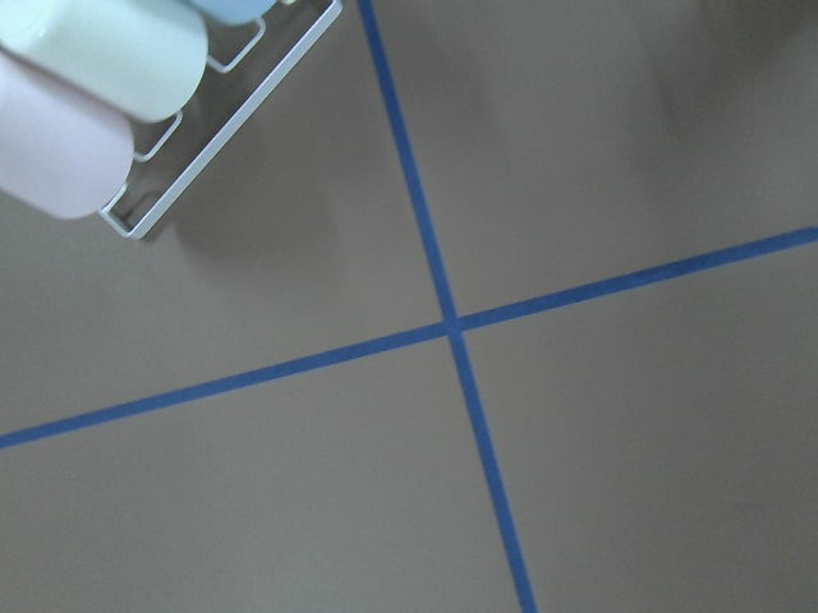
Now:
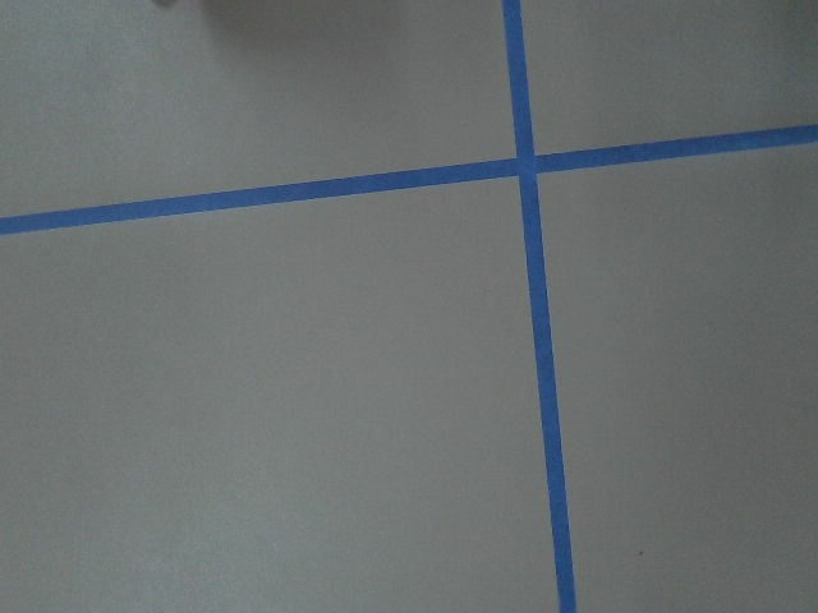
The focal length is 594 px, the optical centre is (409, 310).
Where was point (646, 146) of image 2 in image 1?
[550, 296]
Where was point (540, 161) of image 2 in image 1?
[463, 321]
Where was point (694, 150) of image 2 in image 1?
[592, 293]
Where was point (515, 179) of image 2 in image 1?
[445, 338]
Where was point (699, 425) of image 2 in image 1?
[643, 533]
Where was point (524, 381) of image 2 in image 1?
[481, 511]
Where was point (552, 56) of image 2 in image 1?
[460, 234]
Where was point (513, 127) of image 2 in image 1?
[436, 296]
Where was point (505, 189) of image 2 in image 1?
[438, 348]
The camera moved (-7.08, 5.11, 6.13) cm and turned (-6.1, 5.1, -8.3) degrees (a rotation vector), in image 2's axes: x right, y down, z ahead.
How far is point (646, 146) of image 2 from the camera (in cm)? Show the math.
In image 1: (550, 296)
Lens distortion: small
Corrected for the turn = (550, 296) rotated by (6.1, -5.1, 8.3) degrees = (501, 250)
Shift in x = 501 - 646 = -145 px
Pixels from centre = 501 - 409 = 92 px
Depth = (focal length * move right - pixels from centre * move ahead) / shift = (594 * (-7.08) - 92 * 6.13) / (-145) = (-4205.52 - 563.96) / (-145) = -4769.48 / (-145) = 32.9 cm
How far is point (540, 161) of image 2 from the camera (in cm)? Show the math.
In image 1: (463, 321)
Lens distortion: small
Corrected for the turn = (463, 321) rotated by (6.1, -5.1, 8.3) degrees = (413, 262)
Shift in x = 413 - 540 = -127 px
Pixels from centre = 413 - 409 = 4 px
Depth = (focal length * move right - pixels from centre * move ahead) / shift = (594 * (-7.08) - 4 * 6.13) / (-127) = (-4205.52 - 24.52) / (-127) = -4230.04 / (-127) = 33.3 cm
